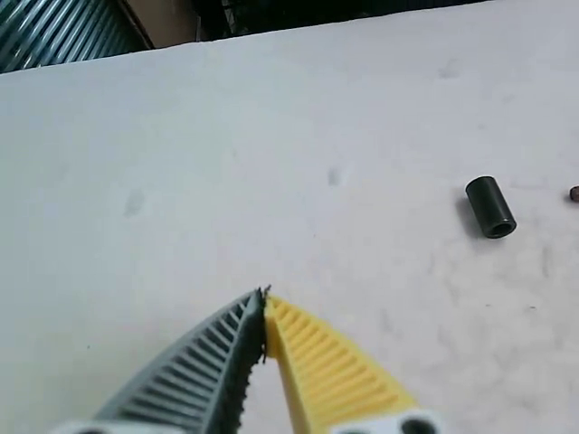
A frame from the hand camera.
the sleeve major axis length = 0.038 m.
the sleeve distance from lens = 0.233 m.
